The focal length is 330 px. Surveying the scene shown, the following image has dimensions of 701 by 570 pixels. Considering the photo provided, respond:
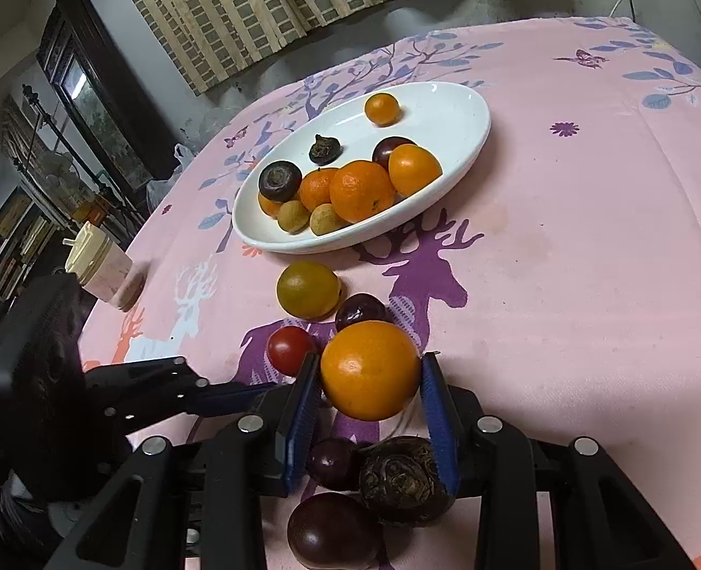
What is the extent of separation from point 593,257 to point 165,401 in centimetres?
25.5

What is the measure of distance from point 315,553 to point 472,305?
14.4 cm

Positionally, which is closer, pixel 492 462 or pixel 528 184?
pixel 492 462

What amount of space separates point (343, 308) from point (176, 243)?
1.134 ft

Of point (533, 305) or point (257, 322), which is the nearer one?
point (533, 305)

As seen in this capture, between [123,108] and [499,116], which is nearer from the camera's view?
[499,116]

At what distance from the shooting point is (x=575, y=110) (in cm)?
21.6

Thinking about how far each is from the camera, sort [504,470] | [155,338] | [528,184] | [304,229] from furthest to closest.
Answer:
[155,338]
[304,229]
[528,184]
[504,470]

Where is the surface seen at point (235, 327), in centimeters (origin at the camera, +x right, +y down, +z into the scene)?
(-9.2, 3.4, 25.3)

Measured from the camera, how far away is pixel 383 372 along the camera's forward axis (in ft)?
0.350

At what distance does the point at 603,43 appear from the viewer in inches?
10.32

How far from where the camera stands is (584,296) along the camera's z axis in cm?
13.8

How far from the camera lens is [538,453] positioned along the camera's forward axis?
66 millimetres

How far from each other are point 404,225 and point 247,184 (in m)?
0.195

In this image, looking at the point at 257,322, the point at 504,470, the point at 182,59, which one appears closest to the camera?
the point at 504,470

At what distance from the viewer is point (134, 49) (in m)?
1.030

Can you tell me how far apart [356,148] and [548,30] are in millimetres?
403

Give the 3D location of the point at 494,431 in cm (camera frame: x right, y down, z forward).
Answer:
(3.6, 3.7, 7.3)

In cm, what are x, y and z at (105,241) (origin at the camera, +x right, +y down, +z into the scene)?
(-33.6, -5.7, 35.8)

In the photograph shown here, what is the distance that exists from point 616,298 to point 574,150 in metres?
0.131

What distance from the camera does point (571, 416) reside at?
113 millimetres

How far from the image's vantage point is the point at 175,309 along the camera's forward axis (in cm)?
31.9

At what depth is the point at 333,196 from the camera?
0.728 feet
